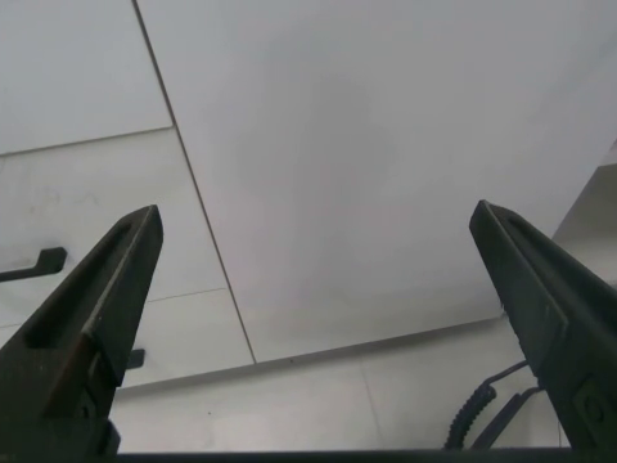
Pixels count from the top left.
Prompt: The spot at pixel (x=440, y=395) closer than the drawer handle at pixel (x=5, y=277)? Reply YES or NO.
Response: NO

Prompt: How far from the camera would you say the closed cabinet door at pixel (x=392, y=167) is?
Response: The photo places the closed cabinet door at pixel (x=392, y=167) at a depth of 37 centimetres.

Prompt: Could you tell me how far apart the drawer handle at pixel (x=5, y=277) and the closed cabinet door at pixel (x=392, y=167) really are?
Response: The drawer handle at pixel (x=5, y=277) and the closed cabinet door at pixel (x=392, y=167) are 35 centimetres apart.

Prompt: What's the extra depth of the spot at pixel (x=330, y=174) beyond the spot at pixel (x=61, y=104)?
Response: With the spot at pixel (x=61, y=104) set to zero depth, the spot at pixel (x=330, y=174) sits at 10 centimetres.

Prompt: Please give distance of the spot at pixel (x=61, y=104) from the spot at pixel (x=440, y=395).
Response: The distance of the spot at pixel (x=61, y=104) from the spot at pixel (x=440, y=395) is about 67 centimetres.

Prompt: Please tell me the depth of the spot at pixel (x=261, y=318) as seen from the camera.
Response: From where the picture was taken, the spot at pixel (x=261, y=318) is about 53 centimetres away.

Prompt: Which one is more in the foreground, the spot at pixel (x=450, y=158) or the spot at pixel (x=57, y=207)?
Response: In the depth comparison of the spot at pixel (x=450, y=158) and the spot at pixel (x=57, y=207), the closer one is the spot at pixel (x=57, y=207).

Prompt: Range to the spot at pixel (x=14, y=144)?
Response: The spot at pixel (x=14, y=144) has a depth from the camera of 27 centimetres.

